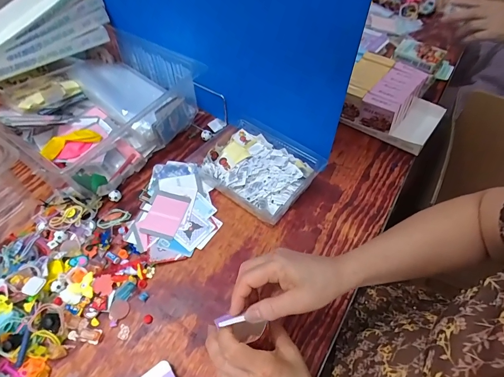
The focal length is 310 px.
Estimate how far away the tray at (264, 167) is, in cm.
60.4
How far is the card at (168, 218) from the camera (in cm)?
56.4
